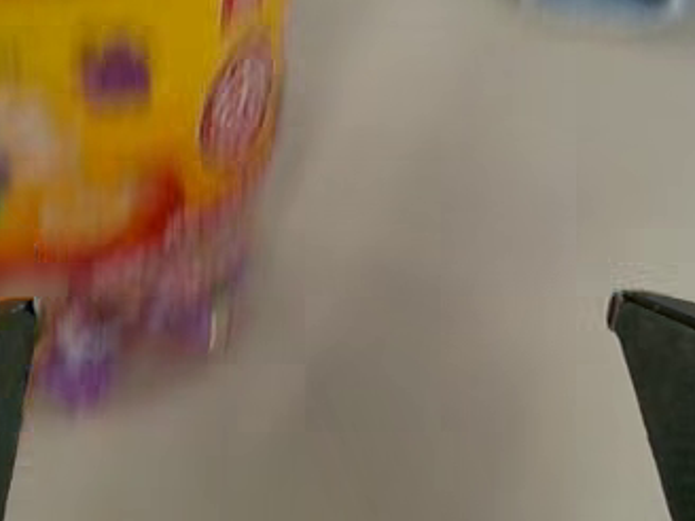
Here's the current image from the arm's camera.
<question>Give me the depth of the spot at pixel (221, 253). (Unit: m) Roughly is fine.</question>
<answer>0.24 meters</answer>
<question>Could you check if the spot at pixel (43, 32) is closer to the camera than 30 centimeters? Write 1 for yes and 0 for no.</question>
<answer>1</answer>
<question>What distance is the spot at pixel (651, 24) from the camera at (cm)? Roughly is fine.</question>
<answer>47 centimeters</answer>
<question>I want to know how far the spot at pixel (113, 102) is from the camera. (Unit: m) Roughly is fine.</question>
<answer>0.17 meters</answer>
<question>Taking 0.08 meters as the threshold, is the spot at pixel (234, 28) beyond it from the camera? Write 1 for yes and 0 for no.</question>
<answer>1</answer>
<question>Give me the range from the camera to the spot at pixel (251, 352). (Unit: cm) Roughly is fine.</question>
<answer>29 centimeters</answer>
